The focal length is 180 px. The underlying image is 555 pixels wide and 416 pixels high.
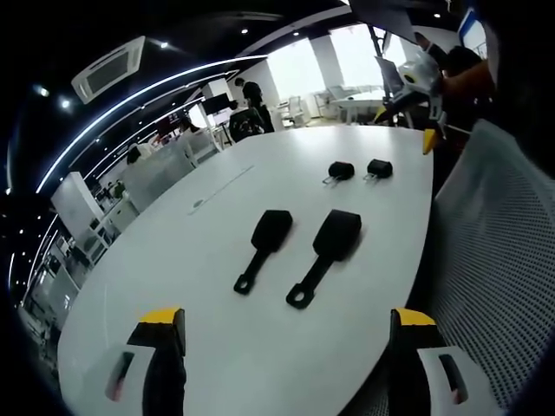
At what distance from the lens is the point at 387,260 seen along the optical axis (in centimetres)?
21.4

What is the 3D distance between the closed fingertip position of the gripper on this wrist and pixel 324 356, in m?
0.100

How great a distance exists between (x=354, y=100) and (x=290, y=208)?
1.848 meters

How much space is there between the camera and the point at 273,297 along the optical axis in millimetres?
229

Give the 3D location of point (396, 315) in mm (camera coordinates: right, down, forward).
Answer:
(66, 56, 85)

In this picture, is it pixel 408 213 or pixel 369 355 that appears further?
pixel 408 213

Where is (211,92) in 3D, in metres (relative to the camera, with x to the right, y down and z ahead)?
(-2.201, -3.769, 4.073)

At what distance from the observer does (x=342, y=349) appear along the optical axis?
0.499ft

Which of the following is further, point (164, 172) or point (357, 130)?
point (164, 172)

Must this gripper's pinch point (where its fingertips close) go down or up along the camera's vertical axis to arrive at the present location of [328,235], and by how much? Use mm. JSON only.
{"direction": "up", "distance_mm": 39}

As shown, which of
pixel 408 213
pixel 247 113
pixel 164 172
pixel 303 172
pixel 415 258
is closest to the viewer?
pixel 415 258

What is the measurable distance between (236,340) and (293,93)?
4.911 m

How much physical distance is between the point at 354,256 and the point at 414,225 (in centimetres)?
11.2

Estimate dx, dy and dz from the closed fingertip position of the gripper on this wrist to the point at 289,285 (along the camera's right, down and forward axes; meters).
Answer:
(0.000, 0.028, 0.121)

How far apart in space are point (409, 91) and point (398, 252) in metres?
0.317

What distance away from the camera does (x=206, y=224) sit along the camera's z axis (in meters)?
0.425

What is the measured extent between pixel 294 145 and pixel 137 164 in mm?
988

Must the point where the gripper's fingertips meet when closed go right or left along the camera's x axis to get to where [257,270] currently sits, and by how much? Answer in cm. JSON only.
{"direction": "left", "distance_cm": 4.8}

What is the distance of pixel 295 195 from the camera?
1.297 ft

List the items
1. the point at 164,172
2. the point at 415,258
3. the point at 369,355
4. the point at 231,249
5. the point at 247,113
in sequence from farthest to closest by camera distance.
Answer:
the point at 247,113, the point at 164,172, the point at 231,249, the point at 415,258, the point at 369,355

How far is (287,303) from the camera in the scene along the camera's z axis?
0.711ft

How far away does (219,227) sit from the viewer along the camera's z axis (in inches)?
15.60

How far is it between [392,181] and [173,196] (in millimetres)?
838

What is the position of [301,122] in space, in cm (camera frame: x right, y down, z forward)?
(34.0, -223.6, 374.3)

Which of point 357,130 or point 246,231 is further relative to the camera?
point 357,130

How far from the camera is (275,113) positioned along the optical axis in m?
3.708

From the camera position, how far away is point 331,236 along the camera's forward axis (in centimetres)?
24.5
